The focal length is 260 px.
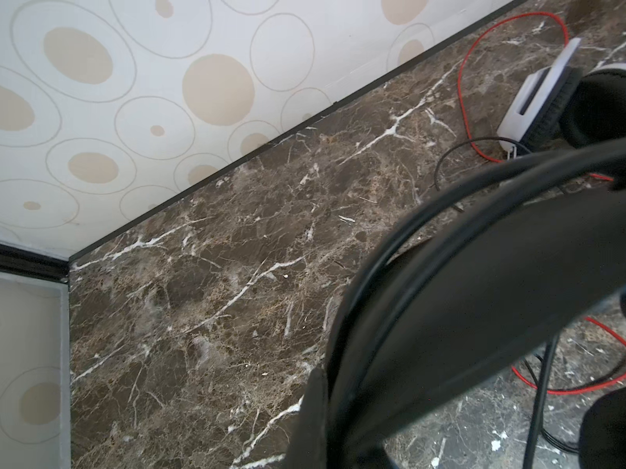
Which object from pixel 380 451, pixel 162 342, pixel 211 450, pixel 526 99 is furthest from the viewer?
pixel 162 342

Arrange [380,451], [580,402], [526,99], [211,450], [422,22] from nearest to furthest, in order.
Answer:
[380,451]
[580,402]
[526,99]
[211,450]
[422,22]

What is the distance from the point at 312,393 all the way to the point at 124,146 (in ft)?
1.580

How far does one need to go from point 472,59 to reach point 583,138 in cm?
21.1

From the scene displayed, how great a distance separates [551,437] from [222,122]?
57.1cm

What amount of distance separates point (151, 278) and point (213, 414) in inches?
8.89

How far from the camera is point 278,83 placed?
1.446 feet

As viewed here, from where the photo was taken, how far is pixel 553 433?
0.799ft

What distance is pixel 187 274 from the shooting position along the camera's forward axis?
434mm

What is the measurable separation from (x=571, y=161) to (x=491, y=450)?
0.321m

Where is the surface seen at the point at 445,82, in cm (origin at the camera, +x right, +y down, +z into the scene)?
(22.3, -23.8, 42.3)

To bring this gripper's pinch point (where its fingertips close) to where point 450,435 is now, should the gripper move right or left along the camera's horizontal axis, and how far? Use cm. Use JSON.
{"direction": "right", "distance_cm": 13.9}

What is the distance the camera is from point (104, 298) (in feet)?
1.520

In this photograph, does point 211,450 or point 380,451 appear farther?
point 211,450

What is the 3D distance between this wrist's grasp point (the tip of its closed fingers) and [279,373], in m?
0.277

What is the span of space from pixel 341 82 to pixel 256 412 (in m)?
0.504

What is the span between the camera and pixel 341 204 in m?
0.399

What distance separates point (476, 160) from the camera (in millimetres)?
362

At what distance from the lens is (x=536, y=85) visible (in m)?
0.280

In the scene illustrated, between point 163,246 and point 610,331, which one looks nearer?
point 610,331

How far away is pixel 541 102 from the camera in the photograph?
0.894 ft

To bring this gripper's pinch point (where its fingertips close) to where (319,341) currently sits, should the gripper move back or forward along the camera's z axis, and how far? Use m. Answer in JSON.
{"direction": "forward", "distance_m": 0.245}

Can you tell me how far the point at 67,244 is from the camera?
52.2cm

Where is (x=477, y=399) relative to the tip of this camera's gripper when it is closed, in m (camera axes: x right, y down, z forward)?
(0.172, 0.117, 0.177)

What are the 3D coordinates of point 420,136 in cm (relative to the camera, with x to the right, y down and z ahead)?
(17.1, -14.4, 40.1)

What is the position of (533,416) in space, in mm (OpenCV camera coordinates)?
(226, 174, 250)

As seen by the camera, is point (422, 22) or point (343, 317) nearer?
point (343, 317)
